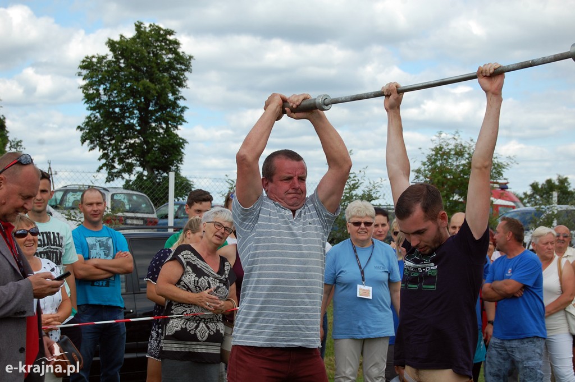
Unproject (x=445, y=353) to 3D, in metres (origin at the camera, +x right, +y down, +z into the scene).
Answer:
(0.80, 0.82, 3.18)

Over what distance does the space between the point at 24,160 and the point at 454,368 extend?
2.62 metres

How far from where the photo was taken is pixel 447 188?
11984 millimetres

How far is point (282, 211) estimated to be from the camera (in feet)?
12.1

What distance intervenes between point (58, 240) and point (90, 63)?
118ft

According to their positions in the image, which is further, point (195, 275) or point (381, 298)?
point (381, 298)

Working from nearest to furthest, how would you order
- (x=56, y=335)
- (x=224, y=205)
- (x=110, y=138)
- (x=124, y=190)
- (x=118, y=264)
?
1. (x=56, y=335)
2. (x=118, y=264)
3. (x=224, y=205)
4. (x=124, y=190)
5. (x=110, y=138)

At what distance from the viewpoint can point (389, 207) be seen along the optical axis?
11.6 meters

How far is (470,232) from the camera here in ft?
10.4

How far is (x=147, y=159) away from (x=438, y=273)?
1451 inches

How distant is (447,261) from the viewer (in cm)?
322

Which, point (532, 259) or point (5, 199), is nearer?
point (5, 199)

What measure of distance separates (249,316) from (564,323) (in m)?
4.70

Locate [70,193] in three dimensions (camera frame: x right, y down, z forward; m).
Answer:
(-4.51, 0.06, 13.08)

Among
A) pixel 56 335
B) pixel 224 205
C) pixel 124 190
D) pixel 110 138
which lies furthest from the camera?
pixel 110 138

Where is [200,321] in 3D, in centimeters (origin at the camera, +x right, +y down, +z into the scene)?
(-70, 104, 500)

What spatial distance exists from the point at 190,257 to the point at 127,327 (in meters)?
1.87

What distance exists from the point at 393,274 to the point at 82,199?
10.8 ft

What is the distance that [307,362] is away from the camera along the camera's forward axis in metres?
3.54

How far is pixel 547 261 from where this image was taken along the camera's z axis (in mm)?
7145

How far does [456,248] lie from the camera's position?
3.21m

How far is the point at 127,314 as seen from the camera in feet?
21.5

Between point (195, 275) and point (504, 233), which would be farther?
point (504, 233)
